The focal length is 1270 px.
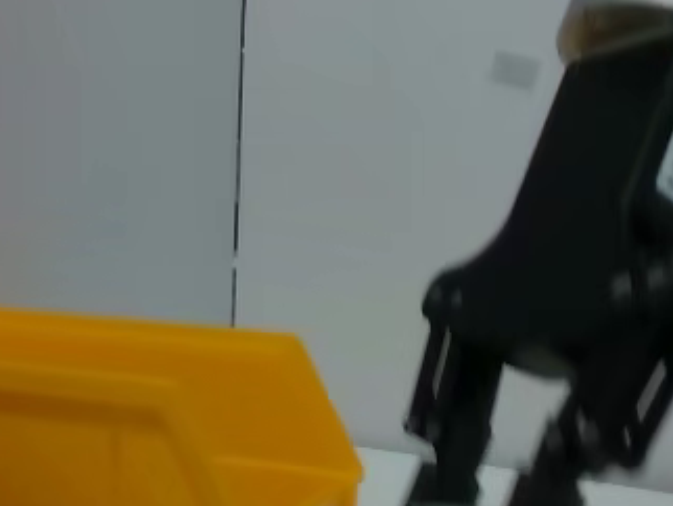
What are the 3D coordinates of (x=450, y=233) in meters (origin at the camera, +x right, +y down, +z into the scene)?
(0.077, -0.013, 0.877)

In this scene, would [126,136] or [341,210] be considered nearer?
[126,136]

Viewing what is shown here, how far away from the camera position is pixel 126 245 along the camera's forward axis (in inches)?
31.65

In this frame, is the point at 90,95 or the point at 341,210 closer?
the point at 90,95

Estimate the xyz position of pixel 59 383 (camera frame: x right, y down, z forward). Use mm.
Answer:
(-103, 49, 466)

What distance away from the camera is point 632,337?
0.383 meters

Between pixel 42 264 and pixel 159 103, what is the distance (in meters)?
0.158

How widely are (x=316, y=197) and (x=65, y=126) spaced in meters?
0.227

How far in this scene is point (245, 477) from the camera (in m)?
0.584

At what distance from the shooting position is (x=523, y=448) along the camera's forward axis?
0.867 meters

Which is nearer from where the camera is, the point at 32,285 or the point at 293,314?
the point at 32,285

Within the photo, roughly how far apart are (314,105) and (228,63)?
69 millimetres

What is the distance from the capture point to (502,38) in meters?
0.857

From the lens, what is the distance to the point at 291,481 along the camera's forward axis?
57.7cm

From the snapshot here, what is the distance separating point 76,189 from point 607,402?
1.452ft

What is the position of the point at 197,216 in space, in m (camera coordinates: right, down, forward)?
(-0.097, -0.026, 0.883)

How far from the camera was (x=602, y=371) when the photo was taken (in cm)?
38.5

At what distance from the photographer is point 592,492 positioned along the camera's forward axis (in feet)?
2.666

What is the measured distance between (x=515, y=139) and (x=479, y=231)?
0.214ft

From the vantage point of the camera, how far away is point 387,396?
900 millimetres

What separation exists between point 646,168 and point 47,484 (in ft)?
0.812
